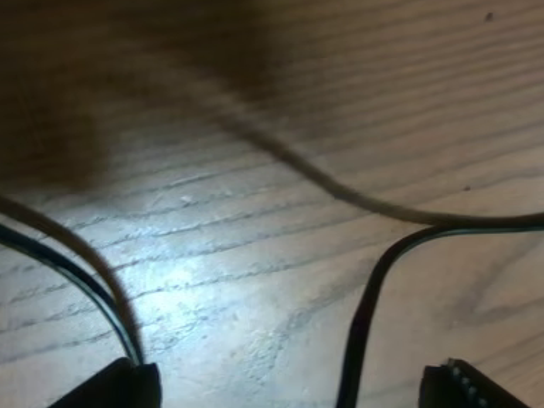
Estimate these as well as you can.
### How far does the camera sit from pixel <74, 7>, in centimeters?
11.4 cm, roughly.

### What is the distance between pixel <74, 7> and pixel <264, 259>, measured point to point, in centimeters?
Close to 8.8 cm.

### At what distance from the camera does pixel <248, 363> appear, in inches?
Roughly 6.5 in.

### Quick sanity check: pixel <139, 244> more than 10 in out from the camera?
No.

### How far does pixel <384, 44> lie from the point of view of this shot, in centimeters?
Close to 14.1 cm.

